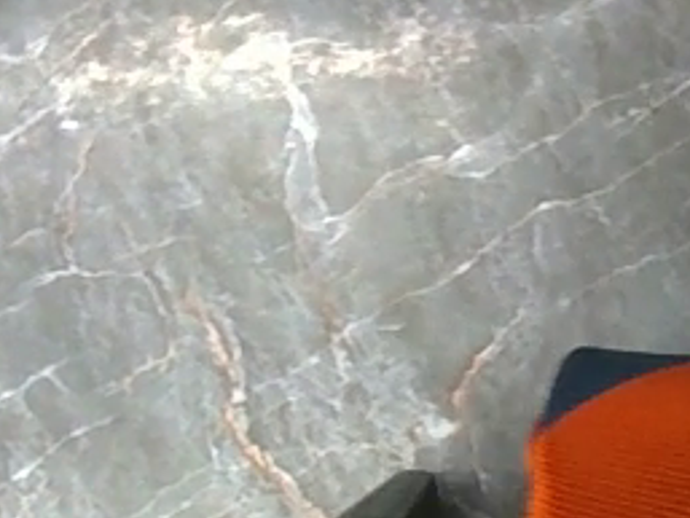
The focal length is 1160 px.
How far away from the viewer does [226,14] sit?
0.16m

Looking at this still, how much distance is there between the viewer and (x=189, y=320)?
0.16 metres

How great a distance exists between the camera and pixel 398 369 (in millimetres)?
155

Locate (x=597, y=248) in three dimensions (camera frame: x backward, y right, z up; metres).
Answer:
(-0.148, 0.032, 0.002)

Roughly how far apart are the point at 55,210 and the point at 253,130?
2.8cm

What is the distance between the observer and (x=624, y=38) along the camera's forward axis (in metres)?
0.15

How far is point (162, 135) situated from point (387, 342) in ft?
0.13

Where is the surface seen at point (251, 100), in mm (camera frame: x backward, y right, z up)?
(-160, -11, 20)

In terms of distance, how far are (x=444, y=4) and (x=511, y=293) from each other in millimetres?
38

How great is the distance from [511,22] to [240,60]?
3.5 centimetres

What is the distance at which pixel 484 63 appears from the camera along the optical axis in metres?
0.15

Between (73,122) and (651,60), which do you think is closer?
(651,60)

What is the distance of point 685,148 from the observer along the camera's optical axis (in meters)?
0.14

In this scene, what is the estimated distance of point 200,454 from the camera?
16.3cm

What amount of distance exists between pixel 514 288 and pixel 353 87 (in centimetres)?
3.3

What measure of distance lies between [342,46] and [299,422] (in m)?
0.05

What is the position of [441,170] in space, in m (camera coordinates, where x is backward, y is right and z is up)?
(-0.153, 0.013, 0.011)

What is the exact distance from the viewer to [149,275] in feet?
0.54

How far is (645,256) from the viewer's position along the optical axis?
0.480 feet
